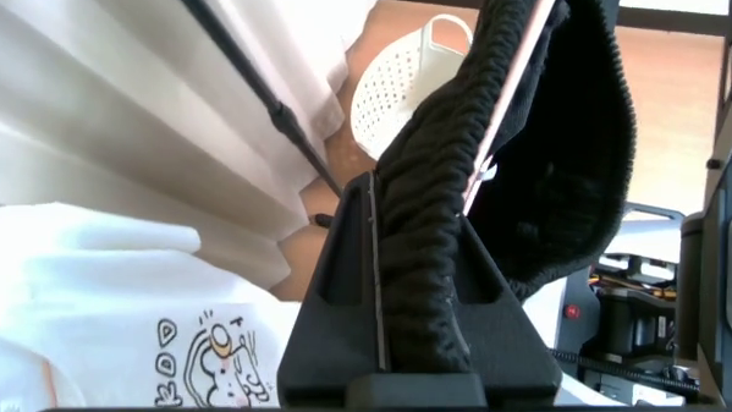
> Quick one: the spot at (73, 389) nearer the lens than the spot at (198, 42)?
a) No
b) Yes
b)
> How far back from the lens is the spot at (109, 75)?
a) 56.7 centimeters
b) 38.7 centimeters
c) 83.1 centimeters
a)
> Which of these is closer to the viewer: the spot at (166, 114) or the spot at (680, 160)?
a) the spot at (680, 160)
b) the spot at (166, 114)
b)
> Say whether the spot at (315, 223) is located less than 300 centimeters from the camera that shot this.
a) No
b) Yes
b)
> distance from camera to the spot at (722, 181)?
a) 21.9 centimeters
b) 70.0 centimeters
c) 39.1 centimeters
d) 125.2 centimeters
c)
> How far is the spot at (680, 160) located from the spot at (166, 114)?
a) 145.4 centimeters
b) 91.6 centimeters
a)
> Between the spot at (73, 389) and the spot at (109, 75), how far is it?
a) 142.4 centimeters
b) 77.6 centimeters
c) 42.3 centimeters
c)
